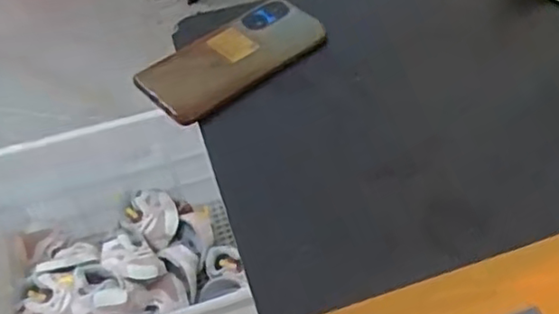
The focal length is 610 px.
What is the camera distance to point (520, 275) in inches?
15.70

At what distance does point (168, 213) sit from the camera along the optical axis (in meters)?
1.213

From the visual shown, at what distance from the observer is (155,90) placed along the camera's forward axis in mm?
534

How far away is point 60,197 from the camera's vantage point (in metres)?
1.191

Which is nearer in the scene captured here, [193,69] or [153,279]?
[193,69]

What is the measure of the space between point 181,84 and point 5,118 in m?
1.233

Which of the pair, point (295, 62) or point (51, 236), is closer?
point (295, 62)

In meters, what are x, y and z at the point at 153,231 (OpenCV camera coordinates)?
(-0.240, 0.143, 1.203)

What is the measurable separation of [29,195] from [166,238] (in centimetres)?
25.8

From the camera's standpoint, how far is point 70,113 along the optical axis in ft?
5.430

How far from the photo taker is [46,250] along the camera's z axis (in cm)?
120.6

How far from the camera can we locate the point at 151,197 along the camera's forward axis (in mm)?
1222

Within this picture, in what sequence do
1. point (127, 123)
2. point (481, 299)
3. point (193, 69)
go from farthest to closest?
point (127, 123) > point (193, 69) > point (481, 299)

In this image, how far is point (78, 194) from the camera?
120.3 cm

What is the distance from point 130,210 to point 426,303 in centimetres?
91.3

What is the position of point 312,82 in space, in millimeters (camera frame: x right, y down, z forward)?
(30, -68, 560)

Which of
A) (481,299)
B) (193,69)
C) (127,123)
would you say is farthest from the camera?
(127,123)

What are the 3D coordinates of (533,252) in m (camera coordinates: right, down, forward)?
(0.174, 0.065, 0.409)

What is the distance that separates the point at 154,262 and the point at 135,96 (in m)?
0.665

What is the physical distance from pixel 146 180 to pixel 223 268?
0.755ft

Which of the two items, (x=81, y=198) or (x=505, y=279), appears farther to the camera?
(x=81, y=198)

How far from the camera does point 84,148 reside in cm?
113.9

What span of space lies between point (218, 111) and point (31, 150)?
697 millimetres
